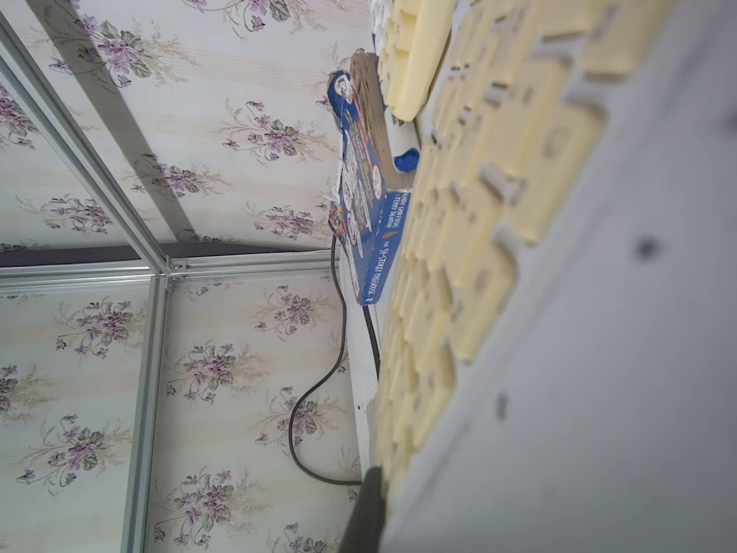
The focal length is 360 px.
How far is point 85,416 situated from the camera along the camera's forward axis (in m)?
0.707

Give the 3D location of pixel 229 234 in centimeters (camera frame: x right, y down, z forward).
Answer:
(-31.6, -8.9, 85.3)

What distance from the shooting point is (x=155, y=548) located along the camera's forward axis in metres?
0.636

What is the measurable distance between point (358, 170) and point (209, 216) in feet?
1.888

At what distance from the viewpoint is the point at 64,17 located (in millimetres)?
448

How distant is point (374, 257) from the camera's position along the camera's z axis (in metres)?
0.338

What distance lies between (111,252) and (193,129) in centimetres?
40.6

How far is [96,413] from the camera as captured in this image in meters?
0.711

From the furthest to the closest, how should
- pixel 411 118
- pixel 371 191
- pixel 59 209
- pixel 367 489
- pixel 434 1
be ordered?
pixel 59 209, pixel 371 191, pixel 411 118, pixel 434 1, pixel 367 489

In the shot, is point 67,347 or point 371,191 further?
point 67,347

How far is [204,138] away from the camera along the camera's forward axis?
2.012ft

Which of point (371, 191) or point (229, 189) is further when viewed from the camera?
point (229, 189)

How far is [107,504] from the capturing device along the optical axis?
0.653 metres

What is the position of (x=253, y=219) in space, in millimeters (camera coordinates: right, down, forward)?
(-246, -116, 803)

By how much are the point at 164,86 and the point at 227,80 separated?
9.0 centimetres

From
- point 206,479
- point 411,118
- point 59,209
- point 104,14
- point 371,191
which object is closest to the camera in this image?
point 411,118

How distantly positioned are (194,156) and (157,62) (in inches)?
6.50

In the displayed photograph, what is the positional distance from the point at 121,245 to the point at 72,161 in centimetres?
35.5

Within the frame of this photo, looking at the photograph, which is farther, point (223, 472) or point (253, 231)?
point (253, 231)

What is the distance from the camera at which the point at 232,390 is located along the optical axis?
0.755 metres

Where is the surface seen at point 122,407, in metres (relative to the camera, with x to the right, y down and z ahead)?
(-0.469, 0.233, 0.720)

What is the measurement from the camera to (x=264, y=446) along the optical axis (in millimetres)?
722

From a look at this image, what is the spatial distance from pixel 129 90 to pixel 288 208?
318mm
